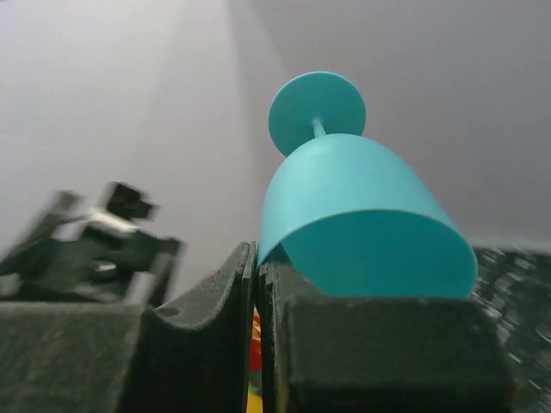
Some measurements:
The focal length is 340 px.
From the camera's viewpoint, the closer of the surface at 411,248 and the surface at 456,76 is the surface at 411,248.
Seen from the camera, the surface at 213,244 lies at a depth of 32.9 inches.
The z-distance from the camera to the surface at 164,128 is 30.7 inches.
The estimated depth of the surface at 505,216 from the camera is 27.9 inches.
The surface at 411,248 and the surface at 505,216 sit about 28.2 inches from each other.
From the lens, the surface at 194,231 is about 32.0 inches away.
